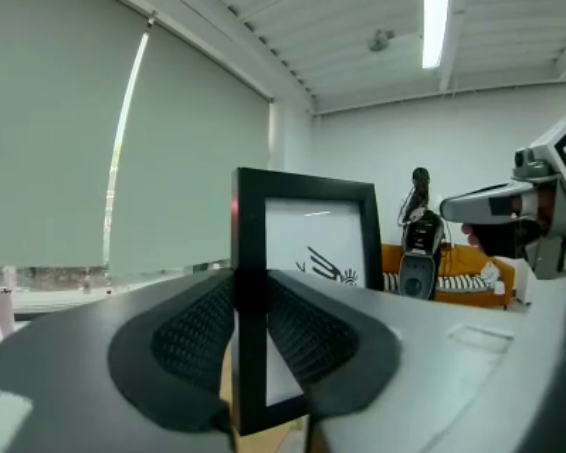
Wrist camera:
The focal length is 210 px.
farther from camera (pixel (305, 155) vs pixel (158, 277)) ... pixel (305, 155)
estimated depth of pixel (241, 46) ... 1.6 m
pixel (351, 91) depth value ... 2.8 m
deeper of pixel (169, 262) and pixel (346, 190) ... pixel (169, 262)
camera depth of pixel (250, 34) ... 1.5 m
3D distance between pixel (241, 46) and pixel (346, 190) ... 2.2 m
